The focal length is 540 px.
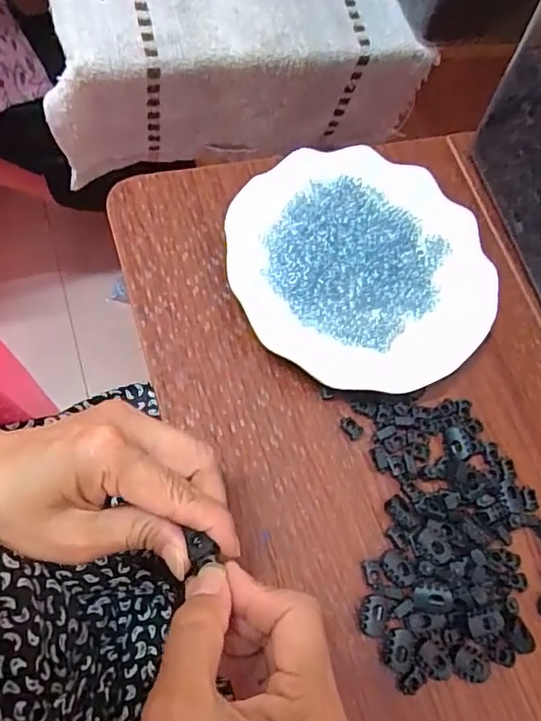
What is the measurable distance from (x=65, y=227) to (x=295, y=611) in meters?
0.98

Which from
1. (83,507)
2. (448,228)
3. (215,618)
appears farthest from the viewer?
(448,228)

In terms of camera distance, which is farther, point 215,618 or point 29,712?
point 29,712

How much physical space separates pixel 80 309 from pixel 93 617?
60.4 centimetres

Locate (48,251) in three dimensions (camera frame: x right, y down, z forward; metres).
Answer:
(-0.441, -0.217, 1.073)

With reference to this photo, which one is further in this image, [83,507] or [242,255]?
[242,255]

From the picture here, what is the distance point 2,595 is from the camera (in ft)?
1.09

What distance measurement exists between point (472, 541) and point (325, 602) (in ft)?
0.31

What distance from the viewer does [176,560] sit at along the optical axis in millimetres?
243

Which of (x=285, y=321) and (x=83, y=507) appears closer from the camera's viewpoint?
(x=83, y=507)

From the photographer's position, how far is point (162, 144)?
1.814 ft

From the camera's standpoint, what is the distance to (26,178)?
2.471ft

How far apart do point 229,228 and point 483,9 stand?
1.195 ft

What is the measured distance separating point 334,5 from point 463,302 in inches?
13.57

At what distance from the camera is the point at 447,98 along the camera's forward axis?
1.998 feet

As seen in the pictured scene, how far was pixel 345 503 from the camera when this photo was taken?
336mm

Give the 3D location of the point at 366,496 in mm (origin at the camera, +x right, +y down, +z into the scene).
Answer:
(61, 86, 337)

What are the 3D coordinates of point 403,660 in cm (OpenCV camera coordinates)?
(7.4, 16.8, 29.5)

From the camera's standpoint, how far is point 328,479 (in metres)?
0.34

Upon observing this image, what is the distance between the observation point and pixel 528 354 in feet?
1.31

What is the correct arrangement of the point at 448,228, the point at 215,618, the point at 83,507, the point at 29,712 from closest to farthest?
the point at 215,618 → the point at 83,507 → the point at 29,712 → the point at 448,228

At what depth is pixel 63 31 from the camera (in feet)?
1.49

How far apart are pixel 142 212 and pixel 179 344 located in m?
0.10
